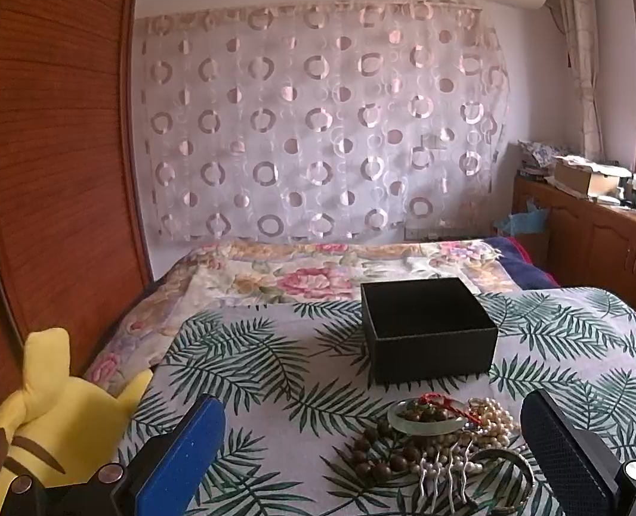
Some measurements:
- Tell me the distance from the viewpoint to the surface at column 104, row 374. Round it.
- About 0.73 m.
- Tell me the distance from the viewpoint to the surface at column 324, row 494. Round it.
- About 0.24 m.
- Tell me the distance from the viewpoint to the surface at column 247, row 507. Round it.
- About 0.23 m.
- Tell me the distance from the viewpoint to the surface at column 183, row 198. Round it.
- About 2.19 m.
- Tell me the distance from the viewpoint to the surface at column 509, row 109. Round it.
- About 2.01 m.
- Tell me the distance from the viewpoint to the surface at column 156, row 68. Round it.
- About 1.91 m.
